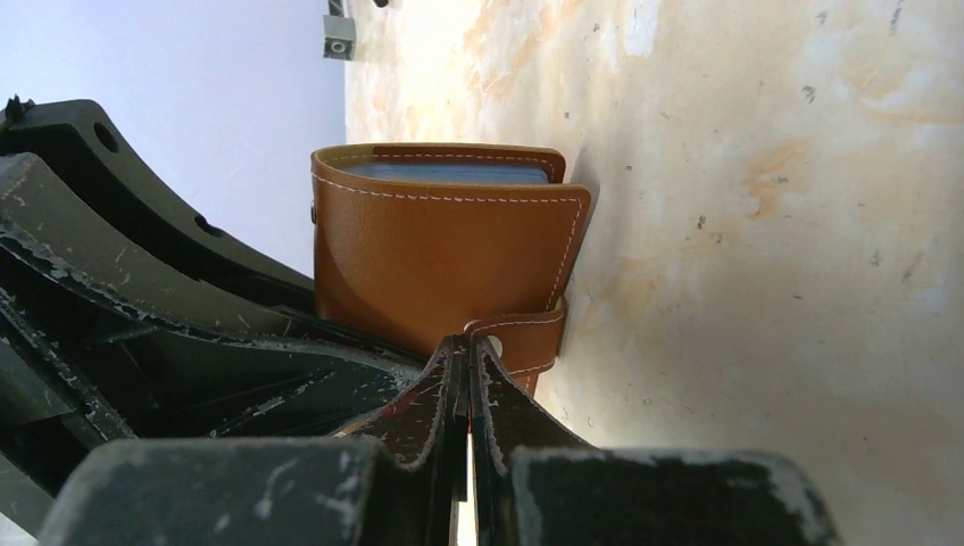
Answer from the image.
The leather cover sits five inches from the camera.
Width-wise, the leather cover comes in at three inches.
